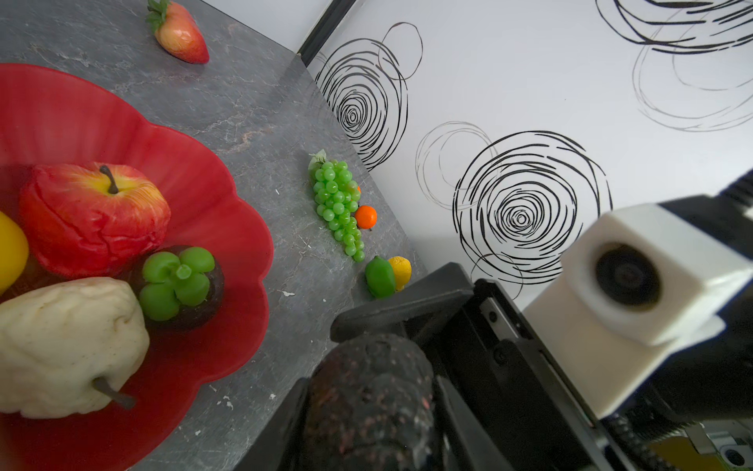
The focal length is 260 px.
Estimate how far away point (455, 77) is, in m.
0.617
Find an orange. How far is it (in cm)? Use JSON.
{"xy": [364, 214], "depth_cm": 49.3}
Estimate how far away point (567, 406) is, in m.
0.108
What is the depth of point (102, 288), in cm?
14.7
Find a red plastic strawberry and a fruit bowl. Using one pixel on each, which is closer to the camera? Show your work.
Red plastic strawberry: at (179, 36), depth ≈ 33.8 cm
Fruit bowl: at (66, 121), depth ≈ 20.1 cm
Depths: 20.1 < 33.8
Closer: fruit bowl
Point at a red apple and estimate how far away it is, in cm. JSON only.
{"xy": [95, 213], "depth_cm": 15.6}
